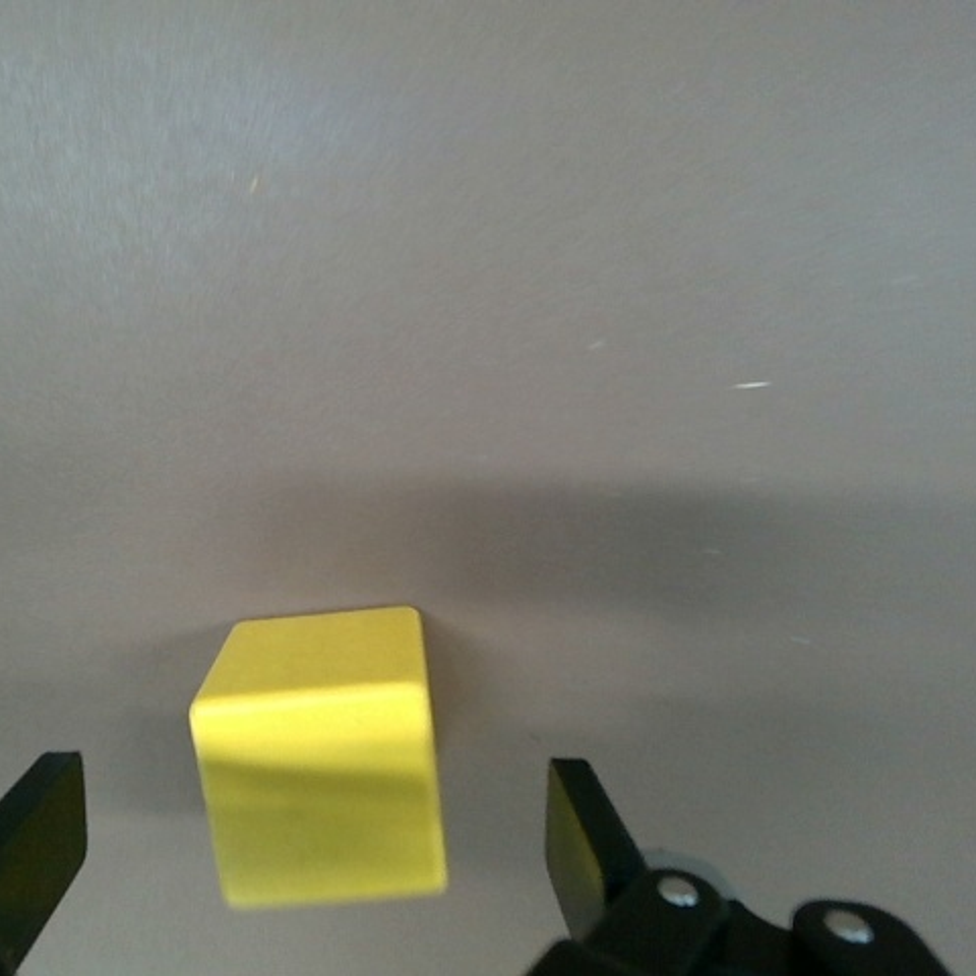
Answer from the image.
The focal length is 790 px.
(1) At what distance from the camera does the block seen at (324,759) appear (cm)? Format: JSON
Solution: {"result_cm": 15.3}
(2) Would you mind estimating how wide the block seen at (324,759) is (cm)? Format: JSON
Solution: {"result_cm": 4.6}
